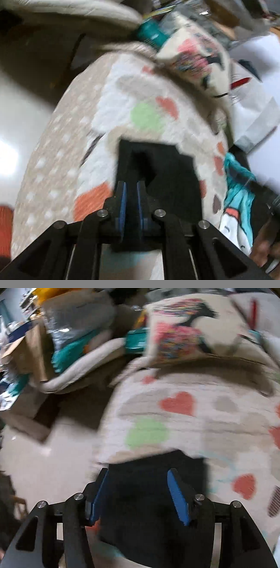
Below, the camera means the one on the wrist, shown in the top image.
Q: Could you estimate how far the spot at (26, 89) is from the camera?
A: approximately 442 mm
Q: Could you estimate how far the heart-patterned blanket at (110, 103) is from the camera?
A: approximately 261 mm
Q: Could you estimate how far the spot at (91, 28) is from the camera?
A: approximately 298 mm
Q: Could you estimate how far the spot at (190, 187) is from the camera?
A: approximately 244 mm
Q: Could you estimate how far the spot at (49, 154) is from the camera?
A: approximately 184 mm
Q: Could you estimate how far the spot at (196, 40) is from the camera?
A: approximately 376 mm
